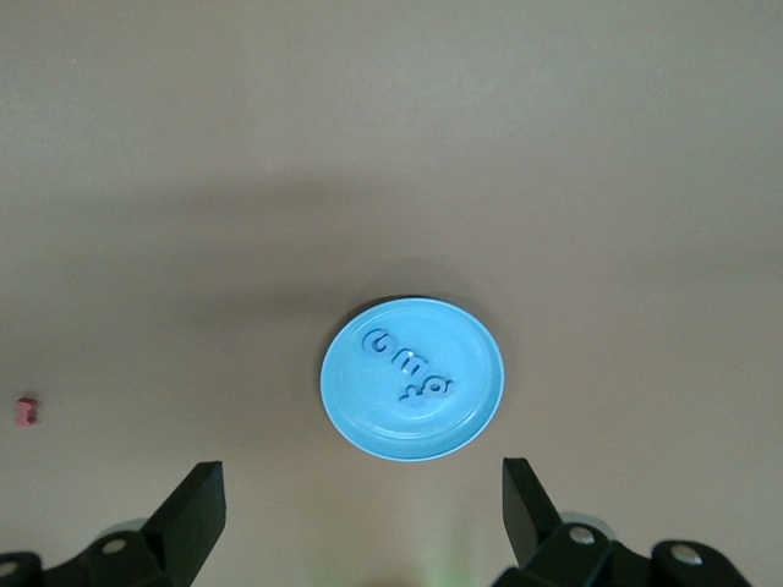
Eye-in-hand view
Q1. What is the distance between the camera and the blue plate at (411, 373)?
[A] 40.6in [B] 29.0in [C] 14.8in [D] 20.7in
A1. [D] 20.7in

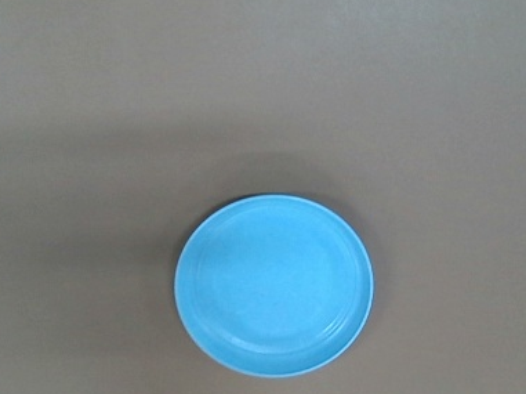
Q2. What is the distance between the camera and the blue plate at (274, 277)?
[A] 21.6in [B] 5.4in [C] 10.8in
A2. [A] 21.6in

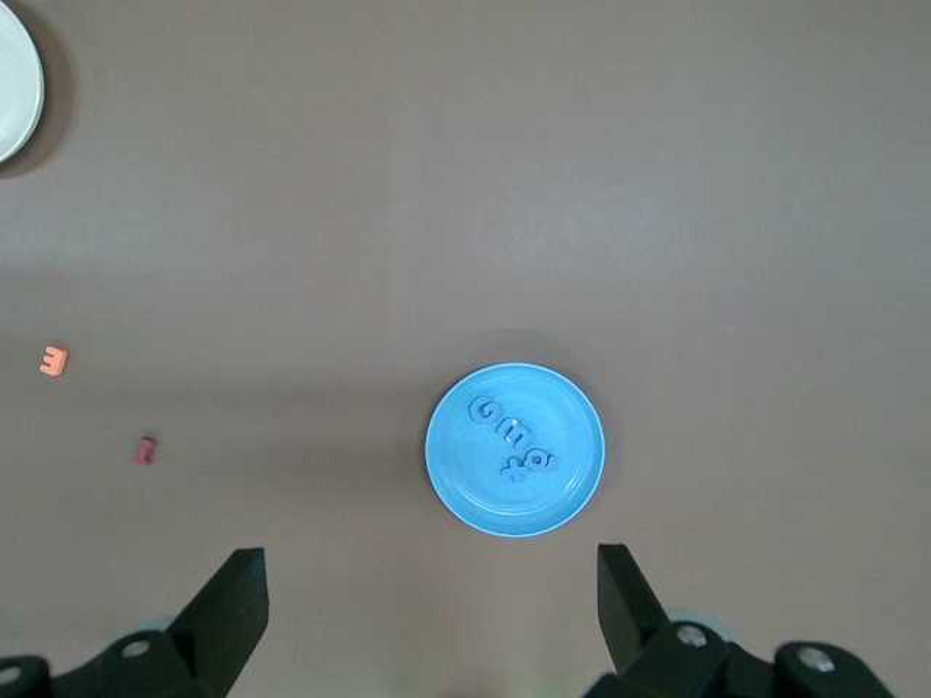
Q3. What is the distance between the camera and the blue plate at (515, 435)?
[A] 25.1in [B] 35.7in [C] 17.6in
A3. [A] 25.1in

